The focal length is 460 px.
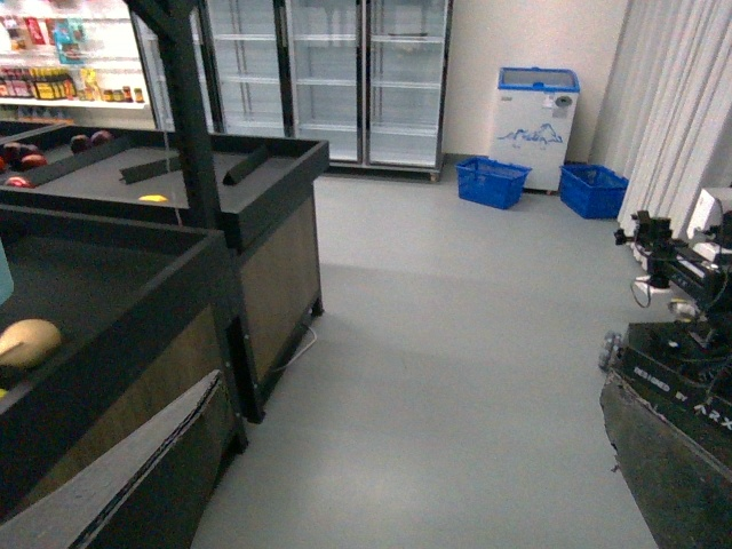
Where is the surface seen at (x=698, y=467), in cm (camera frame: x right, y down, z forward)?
(5.5, 3.1, 7.5)

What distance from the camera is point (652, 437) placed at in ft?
0.277

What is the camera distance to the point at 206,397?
95mm

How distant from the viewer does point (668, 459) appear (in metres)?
0.081

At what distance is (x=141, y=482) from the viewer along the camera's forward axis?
7.3 cm

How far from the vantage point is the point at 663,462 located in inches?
3.23

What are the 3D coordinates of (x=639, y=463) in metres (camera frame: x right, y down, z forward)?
(0.053, 0.036, 0.088)

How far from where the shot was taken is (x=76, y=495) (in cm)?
6.3

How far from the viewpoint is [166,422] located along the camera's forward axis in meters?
0.080

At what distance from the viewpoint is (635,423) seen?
3.50 inches

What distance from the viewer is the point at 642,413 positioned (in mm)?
87

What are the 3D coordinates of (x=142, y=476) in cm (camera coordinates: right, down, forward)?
(-3.7, 3.2, 7.4)
